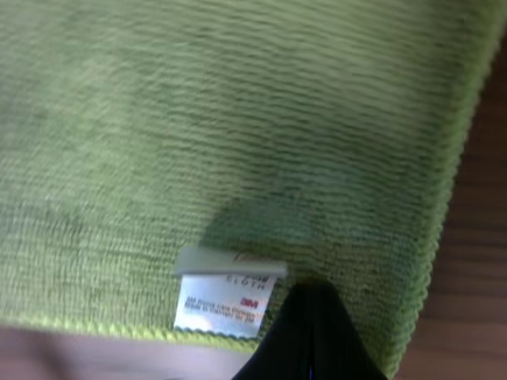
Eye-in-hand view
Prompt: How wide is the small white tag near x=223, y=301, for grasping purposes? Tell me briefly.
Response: 2.0 cm or so.

